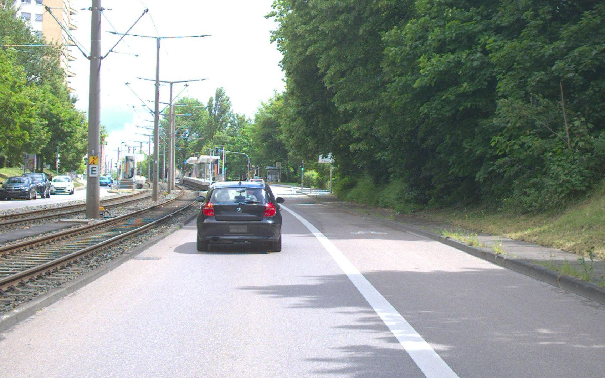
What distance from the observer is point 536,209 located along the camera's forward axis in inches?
1336

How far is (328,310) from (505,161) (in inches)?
953

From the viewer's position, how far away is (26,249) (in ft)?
77.9

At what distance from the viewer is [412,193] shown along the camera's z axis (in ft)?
160

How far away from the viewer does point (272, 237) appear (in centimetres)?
2350

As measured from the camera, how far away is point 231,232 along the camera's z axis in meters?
23.4

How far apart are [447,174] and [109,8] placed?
1313 centimetres

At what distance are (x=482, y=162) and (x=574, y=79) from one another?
9057 mm

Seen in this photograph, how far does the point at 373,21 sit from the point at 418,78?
6.81 metres

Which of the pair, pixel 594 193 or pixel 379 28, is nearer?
pixel 594 193

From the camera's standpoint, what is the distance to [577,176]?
30.5 meters

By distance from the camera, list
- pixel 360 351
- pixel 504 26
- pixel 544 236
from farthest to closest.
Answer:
pixel 504 26
pixel 544 236
pixel 360 351

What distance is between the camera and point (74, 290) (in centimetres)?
1543

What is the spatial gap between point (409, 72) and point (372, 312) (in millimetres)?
27563

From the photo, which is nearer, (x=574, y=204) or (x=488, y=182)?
(x=574, y=204)

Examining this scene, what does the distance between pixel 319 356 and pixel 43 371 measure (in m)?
2.41

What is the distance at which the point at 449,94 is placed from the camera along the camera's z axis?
3707cm

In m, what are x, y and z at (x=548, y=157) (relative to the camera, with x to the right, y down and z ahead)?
(6.53, -0.84, 32.44)

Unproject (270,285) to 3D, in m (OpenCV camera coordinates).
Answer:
(-0.46, 1.38, 17.60)

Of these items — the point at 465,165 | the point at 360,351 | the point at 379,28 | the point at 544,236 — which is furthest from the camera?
the point at 379,28

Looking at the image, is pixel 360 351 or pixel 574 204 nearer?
pixel 360 351

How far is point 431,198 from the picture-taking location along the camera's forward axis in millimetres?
47533

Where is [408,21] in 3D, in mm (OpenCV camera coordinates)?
(3937, -6206, 45627)
